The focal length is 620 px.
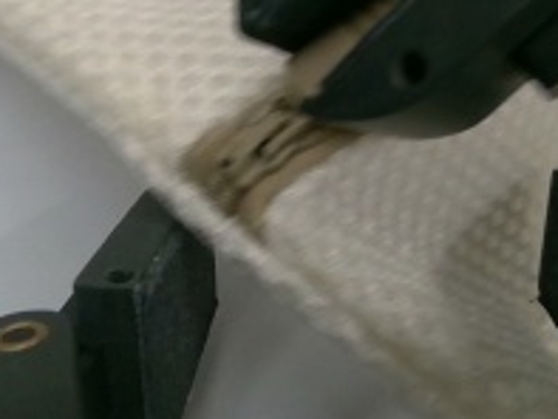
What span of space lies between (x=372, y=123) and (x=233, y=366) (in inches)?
2.67

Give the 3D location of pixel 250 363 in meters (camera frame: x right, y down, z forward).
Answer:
(-0.005, 0.029, 0.116)

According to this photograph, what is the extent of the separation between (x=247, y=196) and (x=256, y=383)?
0.051 m

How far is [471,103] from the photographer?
0.204 ft

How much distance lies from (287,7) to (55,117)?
0.249 ft

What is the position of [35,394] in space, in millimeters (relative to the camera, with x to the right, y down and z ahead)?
(-22, 17, 57)

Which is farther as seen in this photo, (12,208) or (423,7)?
(12,208)

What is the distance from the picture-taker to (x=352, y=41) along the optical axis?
6.5cm

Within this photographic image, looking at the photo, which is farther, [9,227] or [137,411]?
[9,227]

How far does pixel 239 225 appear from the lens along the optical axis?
0.255 feet

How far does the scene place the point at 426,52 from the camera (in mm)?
56

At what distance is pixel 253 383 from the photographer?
115mm

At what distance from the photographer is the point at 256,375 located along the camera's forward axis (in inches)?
4.56

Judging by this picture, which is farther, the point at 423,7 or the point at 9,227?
the point at 9,227

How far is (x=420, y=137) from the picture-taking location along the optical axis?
0.223 feet

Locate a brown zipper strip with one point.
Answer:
[262,151]

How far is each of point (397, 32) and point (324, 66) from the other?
0.011 metres

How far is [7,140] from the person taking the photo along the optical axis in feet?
0.396
